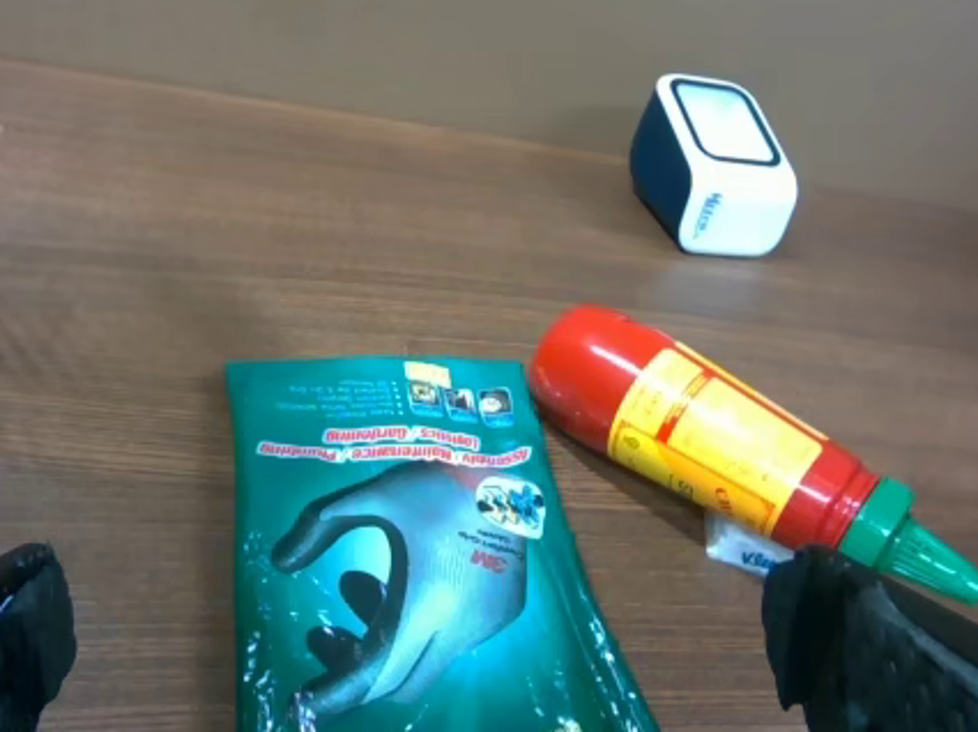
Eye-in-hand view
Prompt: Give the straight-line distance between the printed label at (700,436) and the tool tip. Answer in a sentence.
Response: The fingertips are 22.9 cm from the printed label at (700,436).

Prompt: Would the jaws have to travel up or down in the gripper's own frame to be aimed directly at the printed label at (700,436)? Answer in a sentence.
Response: In the end effector's frame, the vertical direction toward the printed label at (700,436) is down.

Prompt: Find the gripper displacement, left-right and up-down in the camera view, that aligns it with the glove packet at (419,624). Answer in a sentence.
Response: Move the gripper 0.4 cm left and 12.4 cm down.

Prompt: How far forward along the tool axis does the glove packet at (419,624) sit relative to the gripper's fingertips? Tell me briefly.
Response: Estimated 10.4 cm.

